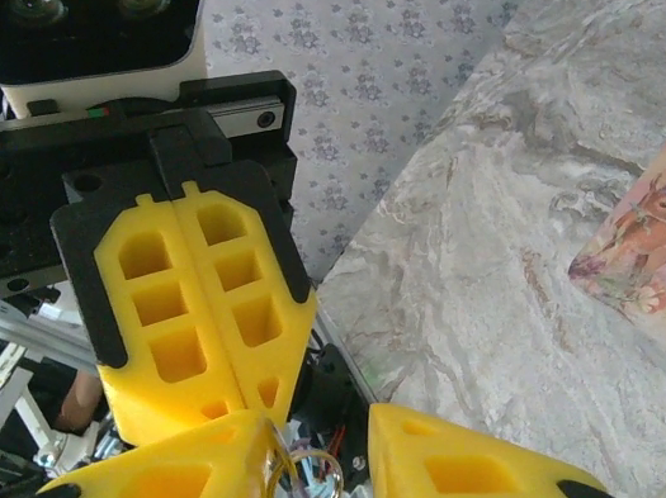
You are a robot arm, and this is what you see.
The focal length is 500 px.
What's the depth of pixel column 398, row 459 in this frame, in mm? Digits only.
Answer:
71
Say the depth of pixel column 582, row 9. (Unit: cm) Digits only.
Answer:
59.4
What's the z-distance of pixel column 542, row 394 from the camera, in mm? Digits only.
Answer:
394
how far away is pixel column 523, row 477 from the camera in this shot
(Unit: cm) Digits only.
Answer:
6.6
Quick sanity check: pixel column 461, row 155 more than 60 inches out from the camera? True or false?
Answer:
false
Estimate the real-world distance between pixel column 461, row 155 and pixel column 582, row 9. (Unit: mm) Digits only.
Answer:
219
